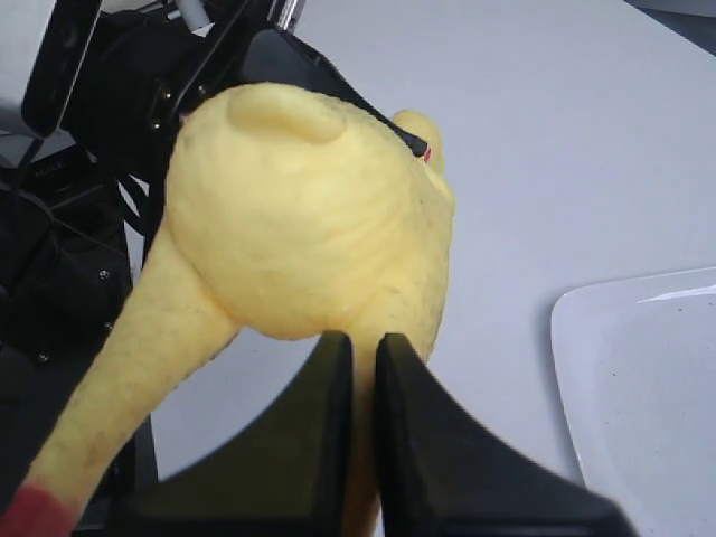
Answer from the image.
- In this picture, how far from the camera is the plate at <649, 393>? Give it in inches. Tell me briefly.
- It's 17 inches away.
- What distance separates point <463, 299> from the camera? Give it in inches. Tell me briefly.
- It's roughly 20 inches from the lens.
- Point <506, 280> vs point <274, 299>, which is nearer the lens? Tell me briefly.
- Closer: point <274, 299>
